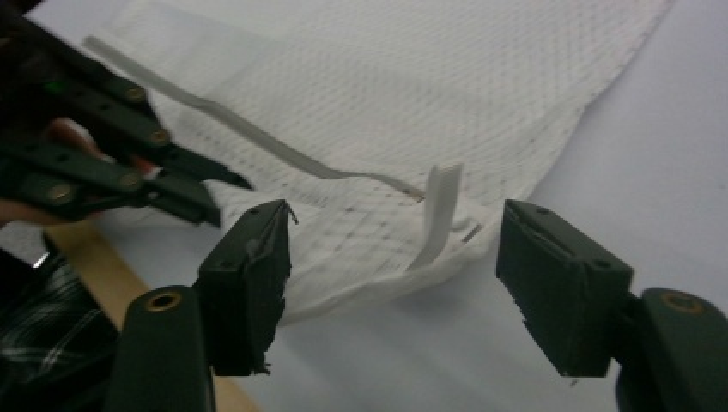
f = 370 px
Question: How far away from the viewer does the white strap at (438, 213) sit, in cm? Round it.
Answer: I'd estimate 13 centimeters.

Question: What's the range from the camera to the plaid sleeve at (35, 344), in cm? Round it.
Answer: Close to 26 centimeters.

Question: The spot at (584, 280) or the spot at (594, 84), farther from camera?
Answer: Probably the spot at (594, 84).

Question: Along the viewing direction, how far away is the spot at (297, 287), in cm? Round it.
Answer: Estimated at 13 centimeters.

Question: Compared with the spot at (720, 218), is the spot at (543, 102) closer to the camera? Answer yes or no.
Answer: no

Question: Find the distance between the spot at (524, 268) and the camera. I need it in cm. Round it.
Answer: Roughly 8 centimeters.

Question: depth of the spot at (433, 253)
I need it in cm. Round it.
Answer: Close to 13 centimeters.

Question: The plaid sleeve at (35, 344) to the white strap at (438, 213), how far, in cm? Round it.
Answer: Straight line: 30 centimeters.

